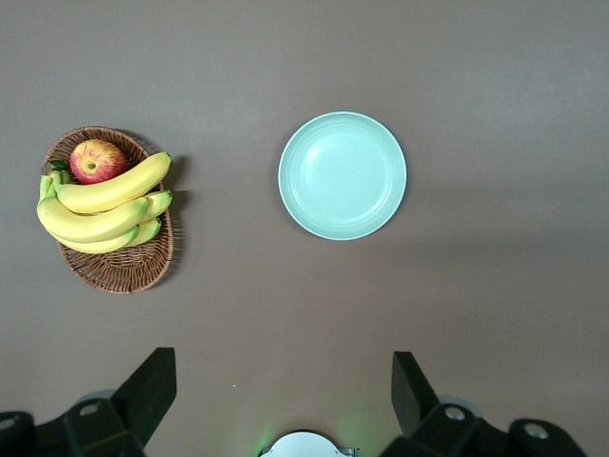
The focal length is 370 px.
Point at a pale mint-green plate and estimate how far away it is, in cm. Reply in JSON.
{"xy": [343, 164], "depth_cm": 58.9}
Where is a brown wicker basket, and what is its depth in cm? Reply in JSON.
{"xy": [127, 270], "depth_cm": 64.9}
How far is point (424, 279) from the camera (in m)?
0.628
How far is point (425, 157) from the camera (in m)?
0.582
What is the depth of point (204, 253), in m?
0.645
